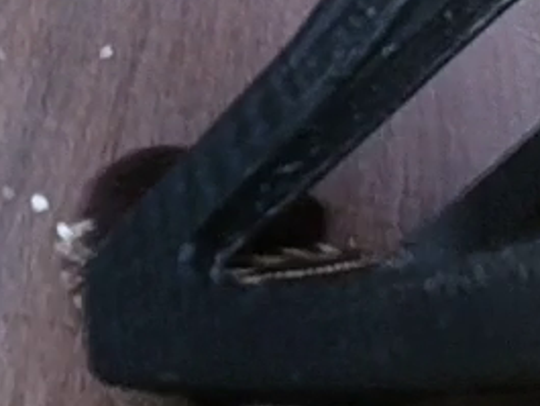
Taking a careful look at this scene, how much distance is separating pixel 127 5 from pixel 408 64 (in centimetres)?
7.1

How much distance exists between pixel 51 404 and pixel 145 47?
0.062 meters

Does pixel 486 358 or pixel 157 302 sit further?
pixel 157 302

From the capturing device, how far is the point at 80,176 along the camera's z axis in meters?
0.107

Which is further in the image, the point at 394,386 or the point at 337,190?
the point at 337,190

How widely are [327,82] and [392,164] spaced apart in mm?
76

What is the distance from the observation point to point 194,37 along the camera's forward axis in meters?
0.121

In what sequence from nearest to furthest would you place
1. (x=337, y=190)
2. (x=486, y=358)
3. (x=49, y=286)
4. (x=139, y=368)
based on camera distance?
(x=486, y=358) < (x=139, y=368) < (x=49, y=286) < (x=337, y=190)

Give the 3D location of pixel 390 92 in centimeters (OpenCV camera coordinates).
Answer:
(1.1, -1.0, 6.3)

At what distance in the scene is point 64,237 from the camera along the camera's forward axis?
0.104 m

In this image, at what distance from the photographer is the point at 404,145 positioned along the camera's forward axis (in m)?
0.137

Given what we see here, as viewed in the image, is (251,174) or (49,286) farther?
(49,286)

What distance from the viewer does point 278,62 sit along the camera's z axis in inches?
2.56

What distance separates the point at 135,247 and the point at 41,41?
56mm

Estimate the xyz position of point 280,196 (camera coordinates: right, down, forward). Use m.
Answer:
(0.001, -0.001, 0.065)

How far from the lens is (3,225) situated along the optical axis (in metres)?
0.100

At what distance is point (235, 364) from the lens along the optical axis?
5.8cm

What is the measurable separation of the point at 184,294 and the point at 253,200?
1.1cm

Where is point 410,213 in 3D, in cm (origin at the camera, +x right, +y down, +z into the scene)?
(2.7, 0.2, 13.3)

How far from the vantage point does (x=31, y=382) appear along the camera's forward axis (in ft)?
0.317

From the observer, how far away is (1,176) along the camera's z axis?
0.101 m

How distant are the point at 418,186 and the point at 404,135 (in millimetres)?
11

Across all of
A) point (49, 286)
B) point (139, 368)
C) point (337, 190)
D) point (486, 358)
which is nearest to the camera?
point (486, 358)
